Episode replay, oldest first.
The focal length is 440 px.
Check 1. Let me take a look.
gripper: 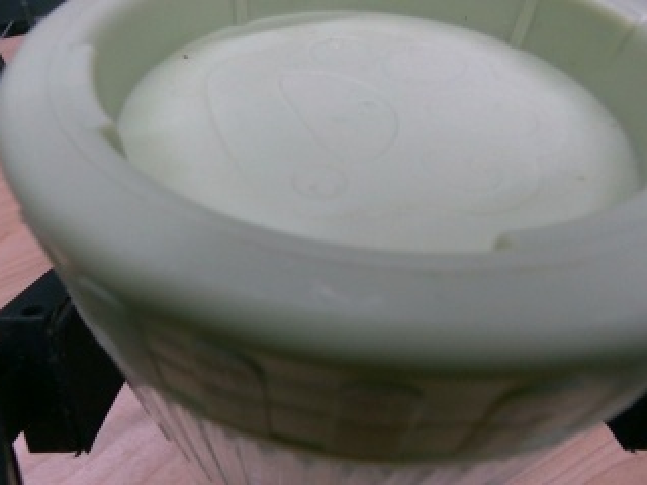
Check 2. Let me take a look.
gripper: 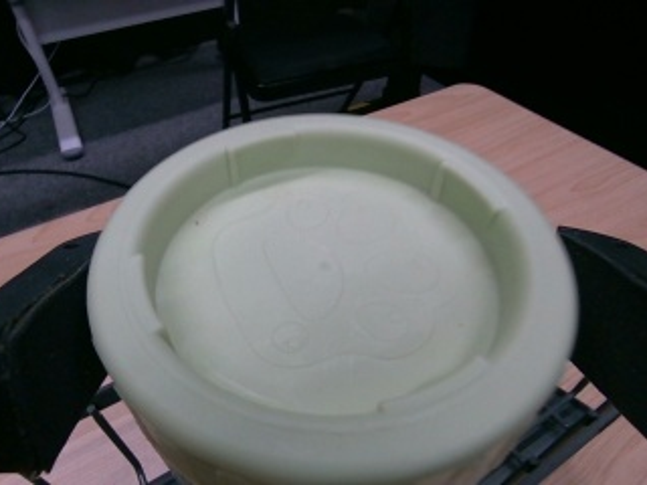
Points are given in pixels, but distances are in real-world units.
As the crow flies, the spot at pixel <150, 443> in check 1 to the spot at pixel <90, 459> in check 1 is 0.8 inches.
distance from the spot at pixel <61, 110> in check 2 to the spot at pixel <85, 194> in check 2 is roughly 20.2 inches
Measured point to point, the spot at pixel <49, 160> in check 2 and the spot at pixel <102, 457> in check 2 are 61.3 inches apart.
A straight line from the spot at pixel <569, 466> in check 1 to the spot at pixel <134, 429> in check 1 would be 6.2 inches long.
